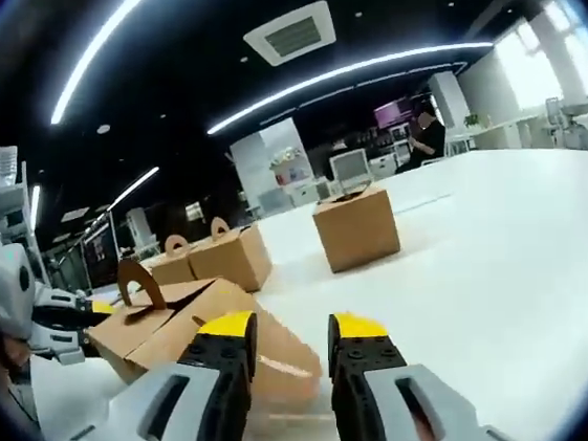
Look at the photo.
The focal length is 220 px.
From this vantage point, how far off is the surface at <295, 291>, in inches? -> 10.6 inches
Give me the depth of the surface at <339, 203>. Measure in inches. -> 10.4 inches
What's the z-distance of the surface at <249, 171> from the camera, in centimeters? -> 540.3 centimeters
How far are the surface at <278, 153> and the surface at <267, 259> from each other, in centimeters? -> 403.6 centimeters
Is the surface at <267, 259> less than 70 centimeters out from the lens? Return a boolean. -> true
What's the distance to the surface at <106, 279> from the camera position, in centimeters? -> 56.0 centimeters
